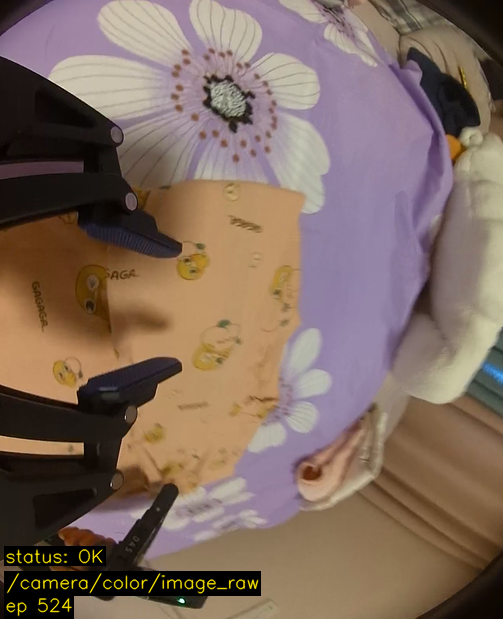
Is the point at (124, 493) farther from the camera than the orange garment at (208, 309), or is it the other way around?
the point at (124, 493)
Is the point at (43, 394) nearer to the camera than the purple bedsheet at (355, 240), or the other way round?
I'd say the point at (43, 394).
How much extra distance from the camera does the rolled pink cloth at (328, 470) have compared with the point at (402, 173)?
That's about 136 mm.
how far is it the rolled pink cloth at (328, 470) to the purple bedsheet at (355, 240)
Somewhere around 431 mm.
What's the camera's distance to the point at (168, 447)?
I'd say 220 mm.
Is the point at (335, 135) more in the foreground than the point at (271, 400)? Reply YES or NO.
YES
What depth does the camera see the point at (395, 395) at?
Roughly 625 mm.
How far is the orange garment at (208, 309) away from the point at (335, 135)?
Somewhere around 227 mm.
